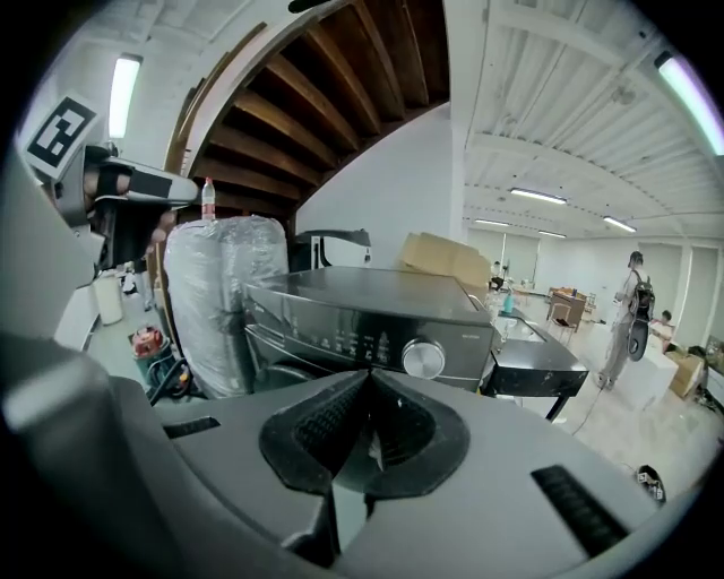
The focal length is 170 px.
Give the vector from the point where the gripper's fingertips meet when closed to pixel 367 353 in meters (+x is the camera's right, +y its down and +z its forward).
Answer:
(0.003, 0.055, 0.166)

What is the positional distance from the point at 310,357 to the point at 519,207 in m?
5.306

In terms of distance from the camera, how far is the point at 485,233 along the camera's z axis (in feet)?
15.822

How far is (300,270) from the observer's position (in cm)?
134.9

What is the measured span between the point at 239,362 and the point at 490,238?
652.1 cm

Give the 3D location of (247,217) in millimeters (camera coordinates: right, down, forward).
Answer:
(-542, -315, 634)

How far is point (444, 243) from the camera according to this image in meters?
1.048

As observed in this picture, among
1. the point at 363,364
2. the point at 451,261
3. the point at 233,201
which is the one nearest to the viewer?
the point at 363,364

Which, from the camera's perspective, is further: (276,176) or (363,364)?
(276,176)

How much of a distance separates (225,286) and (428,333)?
2.533 feet

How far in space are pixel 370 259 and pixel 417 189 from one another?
80.4 cm

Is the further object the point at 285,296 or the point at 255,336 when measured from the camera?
the point at 255,336

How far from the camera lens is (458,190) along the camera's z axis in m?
1.573

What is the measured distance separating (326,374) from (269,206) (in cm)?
196.5

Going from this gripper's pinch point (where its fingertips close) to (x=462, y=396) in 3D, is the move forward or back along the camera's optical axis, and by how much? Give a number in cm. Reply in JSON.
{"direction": "back", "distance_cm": 3.7}

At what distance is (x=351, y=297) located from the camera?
1.035 ft

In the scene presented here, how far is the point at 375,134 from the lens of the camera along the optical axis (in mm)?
1309

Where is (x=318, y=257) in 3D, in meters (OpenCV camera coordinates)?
(-0.391, -0.241, 1.276)

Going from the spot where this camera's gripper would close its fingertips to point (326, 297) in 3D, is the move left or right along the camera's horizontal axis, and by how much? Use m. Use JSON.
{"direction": "left", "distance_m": 0.072}

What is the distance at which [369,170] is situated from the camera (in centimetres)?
147.9

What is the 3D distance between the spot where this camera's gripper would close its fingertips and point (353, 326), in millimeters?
168

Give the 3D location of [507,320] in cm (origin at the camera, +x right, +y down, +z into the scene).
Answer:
(101.5, 23.6, 104.6)

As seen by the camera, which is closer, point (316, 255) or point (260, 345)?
point (260, 345)

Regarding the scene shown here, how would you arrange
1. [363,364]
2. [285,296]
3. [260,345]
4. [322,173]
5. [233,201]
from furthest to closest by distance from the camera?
[322,173] → [233,201] → [260,345] → [285,296] → [363,364]

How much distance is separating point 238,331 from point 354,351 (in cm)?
65.5

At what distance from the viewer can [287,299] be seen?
0.321 metres

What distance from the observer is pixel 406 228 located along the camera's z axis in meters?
1.568
